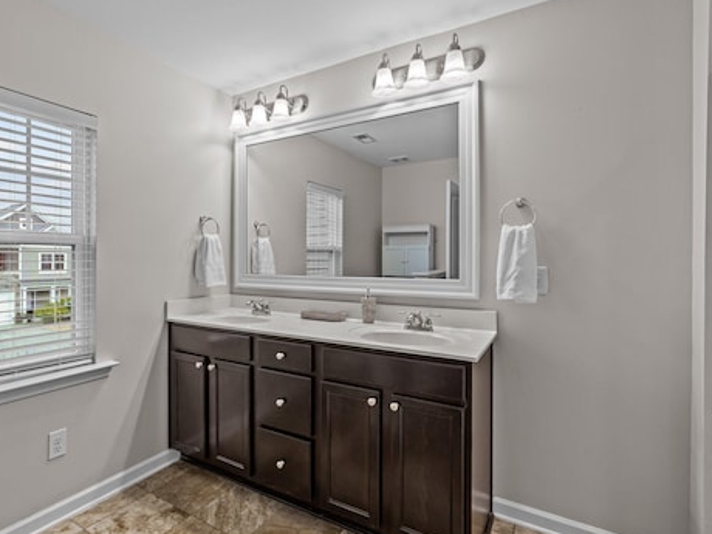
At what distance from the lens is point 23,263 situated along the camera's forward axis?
176cm

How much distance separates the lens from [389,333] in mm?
2122

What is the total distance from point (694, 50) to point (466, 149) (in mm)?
868

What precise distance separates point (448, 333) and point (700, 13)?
1.53 metres

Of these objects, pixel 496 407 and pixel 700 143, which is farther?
pixel 496 407

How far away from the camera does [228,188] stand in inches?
110

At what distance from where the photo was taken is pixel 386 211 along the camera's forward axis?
2.33 metres

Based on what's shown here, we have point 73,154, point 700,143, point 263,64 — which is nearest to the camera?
point 700,143

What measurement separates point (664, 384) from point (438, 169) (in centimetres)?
131

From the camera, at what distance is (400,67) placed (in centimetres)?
223

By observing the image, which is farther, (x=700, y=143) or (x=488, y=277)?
(x=488, y=277)

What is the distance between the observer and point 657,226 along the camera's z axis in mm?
1761

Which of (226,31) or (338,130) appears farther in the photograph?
(338,130)

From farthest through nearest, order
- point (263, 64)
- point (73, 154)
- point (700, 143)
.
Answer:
1. point (263, 64)
2. point (73, 154)
3. point (700, 143)

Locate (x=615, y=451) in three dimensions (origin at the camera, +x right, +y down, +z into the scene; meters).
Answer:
(1.06, 0.76, 1.84)

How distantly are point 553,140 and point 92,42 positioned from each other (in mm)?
2226

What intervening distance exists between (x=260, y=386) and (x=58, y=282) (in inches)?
42.6

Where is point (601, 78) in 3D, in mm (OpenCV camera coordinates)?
(1011, -787, 1839)

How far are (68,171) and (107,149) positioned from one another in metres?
0.22

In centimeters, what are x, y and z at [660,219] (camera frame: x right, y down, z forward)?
(118, -19, 176)

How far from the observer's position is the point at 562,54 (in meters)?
1.91

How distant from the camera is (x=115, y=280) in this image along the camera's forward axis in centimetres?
210

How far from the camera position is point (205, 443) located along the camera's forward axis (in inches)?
88.7
